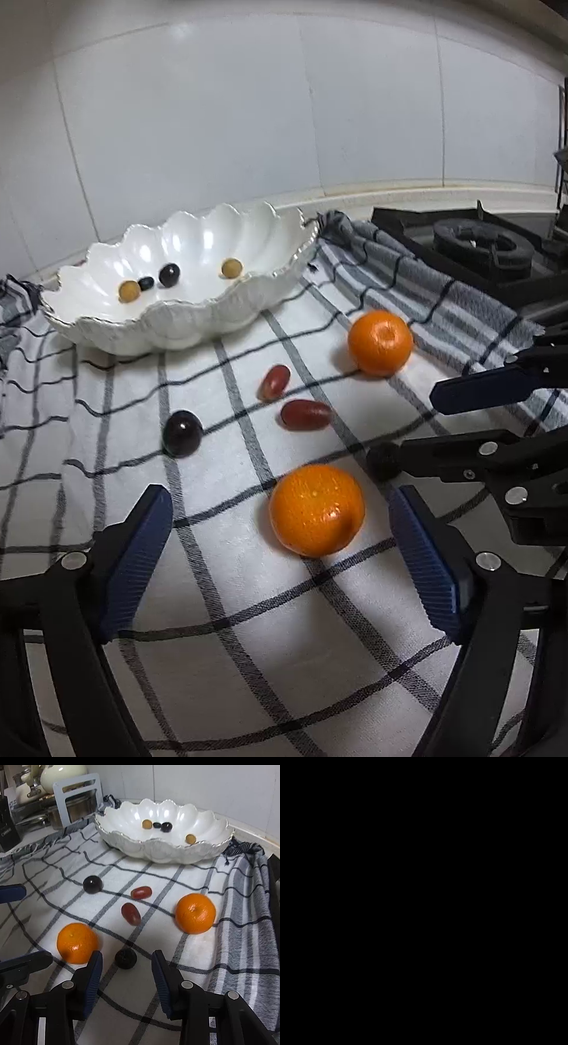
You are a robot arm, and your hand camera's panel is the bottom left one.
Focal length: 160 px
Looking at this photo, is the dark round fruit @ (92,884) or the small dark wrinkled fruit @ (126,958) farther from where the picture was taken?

The dark round fruit

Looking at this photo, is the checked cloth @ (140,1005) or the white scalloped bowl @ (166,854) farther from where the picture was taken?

The white scalloped bowl

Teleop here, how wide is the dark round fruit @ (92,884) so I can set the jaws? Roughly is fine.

3 centimeters

